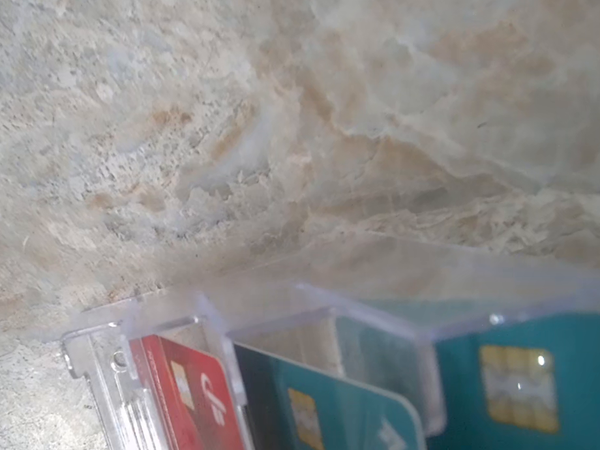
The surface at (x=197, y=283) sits 0.147 m from the camera.
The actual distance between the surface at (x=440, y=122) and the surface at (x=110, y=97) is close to 0.104 m.
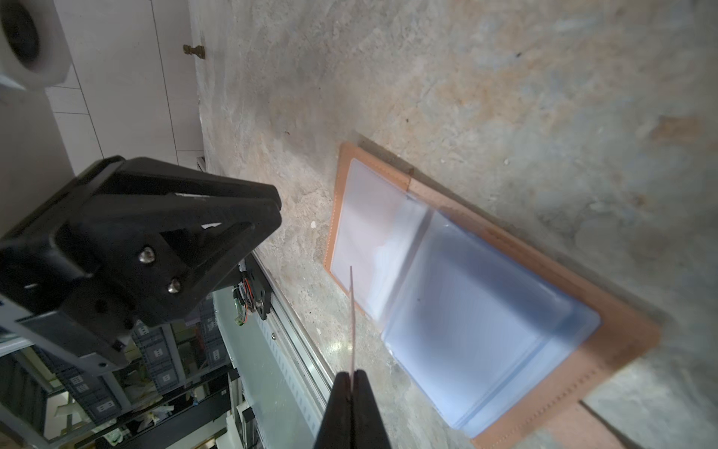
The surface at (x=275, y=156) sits 0.266 m from the camera.
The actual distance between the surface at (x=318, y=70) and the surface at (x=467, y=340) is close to 0.190 m.
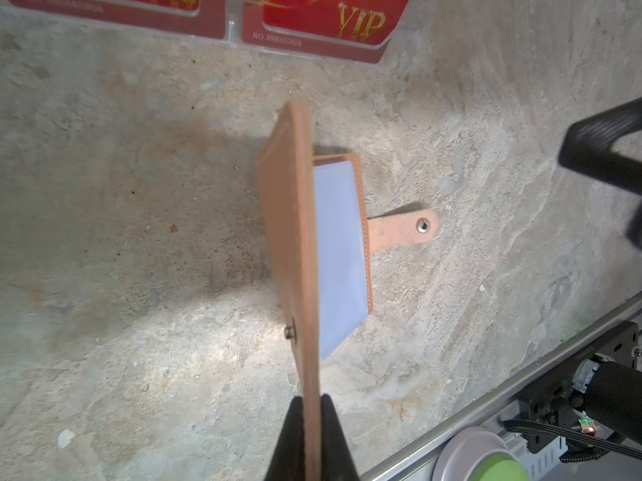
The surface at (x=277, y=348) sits 0.173 m from the camera.
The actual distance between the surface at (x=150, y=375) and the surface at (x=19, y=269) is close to 0.079 m.
